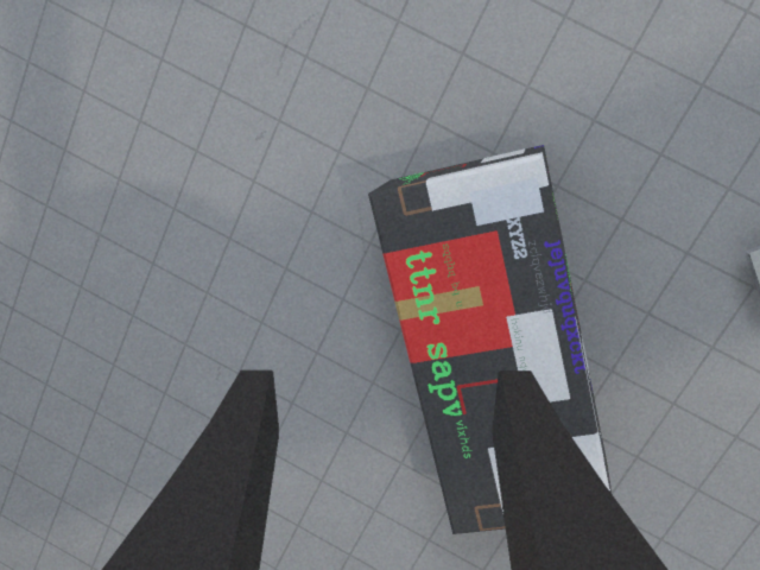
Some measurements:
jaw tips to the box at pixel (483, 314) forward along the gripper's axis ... 3.9 cm.
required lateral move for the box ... Right.
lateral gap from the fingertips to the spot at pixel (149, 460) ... Left: 6.9 cm.
